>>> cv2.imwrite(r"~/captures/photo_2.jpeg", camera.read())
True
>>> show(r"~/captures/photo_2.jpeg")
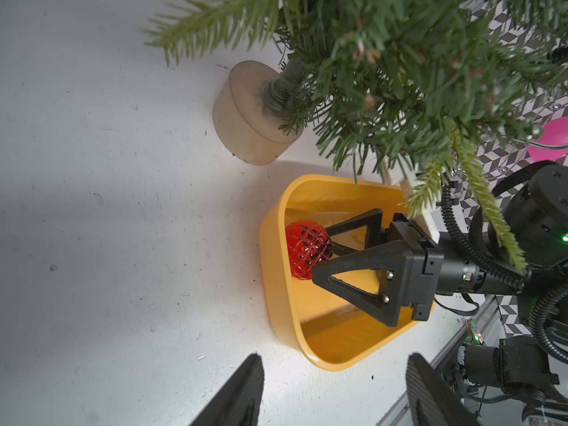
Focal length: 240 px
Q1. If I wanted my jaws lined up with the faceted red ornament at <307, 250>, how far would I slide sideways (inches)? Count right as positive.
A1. -0.3

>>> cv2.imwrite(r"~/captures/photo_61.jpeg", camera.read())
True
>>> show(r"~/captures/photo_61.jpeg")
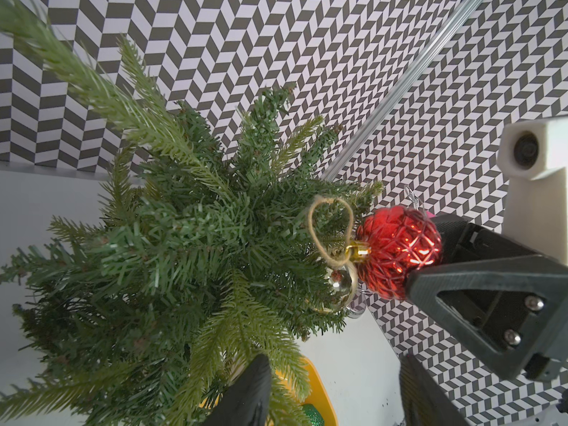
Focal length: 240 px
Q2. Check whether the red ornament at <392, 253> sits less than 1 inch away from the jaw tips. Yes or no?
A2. No

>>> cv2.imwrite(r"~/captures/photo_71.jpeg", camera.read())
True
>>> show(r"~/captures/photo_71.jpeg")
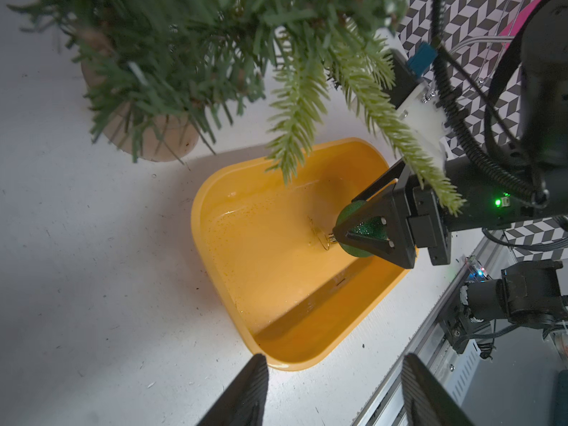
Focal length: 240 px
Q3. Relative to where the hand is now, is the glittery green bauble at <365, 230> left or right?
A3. right

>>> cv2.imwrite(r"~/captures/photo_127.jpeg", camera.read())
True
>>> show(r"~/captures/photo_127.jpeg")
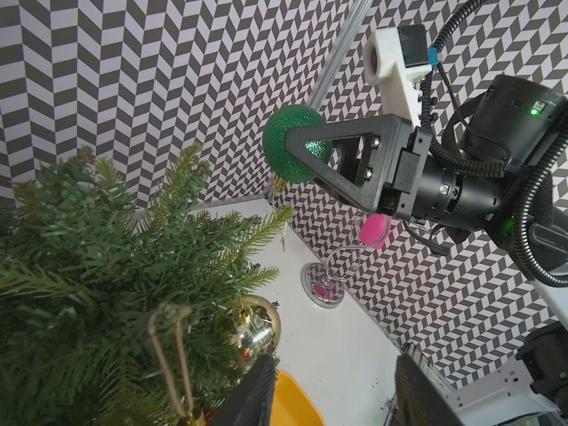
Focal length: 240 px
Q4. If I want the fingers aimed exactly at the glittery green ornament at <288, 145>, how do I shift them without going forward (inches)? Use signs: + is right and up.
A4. -0.8, 2.2

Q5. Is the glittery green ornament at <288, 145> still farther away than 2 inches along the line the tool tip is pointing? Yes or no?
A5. Yes

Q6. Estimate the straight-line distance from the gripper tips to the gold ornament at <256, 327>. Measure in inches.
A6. 3.8

